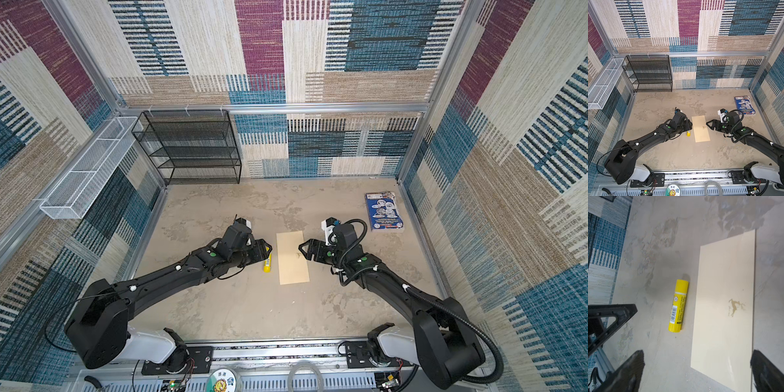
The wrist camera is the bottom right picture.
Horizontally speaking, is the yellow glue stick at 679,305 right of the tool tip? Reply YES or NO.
NO
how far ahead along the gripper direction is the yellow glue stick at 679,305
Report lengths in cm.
Around 15.5 centimeters to go.
